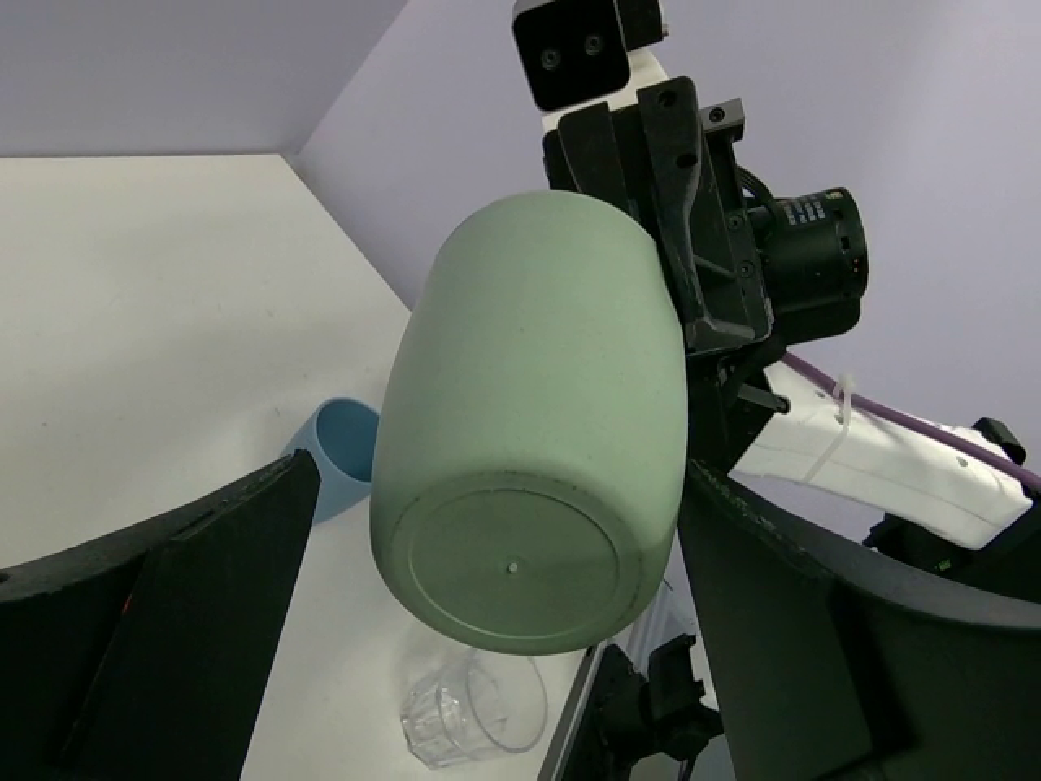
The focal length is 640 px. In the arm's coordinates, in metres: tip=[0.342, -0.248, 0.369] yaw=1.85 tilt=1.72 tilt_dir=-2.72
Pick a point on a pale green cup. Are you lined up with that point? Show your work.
Pale green cup: pixel (532, 435)
Spot straight below the gripper: below the image
Error right in the image ~ -0.018 m
Error up in the image ~ -0.028 m (as if seen from straight overhead; perspective puts the point's pixel above the landing spot)
Image right, in the arm's axes = (cos(yaw), sin(yaw)) = (cos(1.85), sin(1.85)) = (-0.276, 0.961)
Image up, in the arm's axes = (-sin(yaw), cos(yaw)) = (-0.961, -0.276)
Move = error right * image right + error up * image up = -0.018 * (-0.276, 0.961) + (-0.028) * (-0.961, -0.276) = (0.032, -0.010) m
New position = tip + move = (0.342, -0.248) + (0.032, -0.010) = (0.374, -0.258) m
Distance to move = sqrt(0.032**2 + (-0.010)**2) = 0.034 m
Lined up (within 0.02 m)? 0.034 >= 0.02, so no
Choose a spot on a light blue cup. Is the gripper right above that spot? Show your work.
Light blue cup: pixel (337, 435)
Spot straight below the gripper: below the image
Error right in the image ~ 0.058 m
Error up in the image ~ 0.281 m
Image right, in the arm's axes = (cos(yaw), sin(yaw)) = (cos(1.85), sin(1.85)) = (-0.276, 0.961)
Image up, in the arm's axes = (-sin(yaw), cos(yaw)) = (-0.961, -0.276)
Move = error right * image right + error up * image up = 0.058 * (-0.276, 0.961) + 0.281 * (-0.961, -0.276) = (-0.286, -0.022) m
New position = tip + move = (0.342, -0.248) + (-0.286, -0.022) = (0.056, -0.270) m
Distance to move = sqrt((-0.286)**2 + (-0.022)**2) = 0.287 m
Lined up (within 0.02 m)? 0.287 >= 0.02, so no
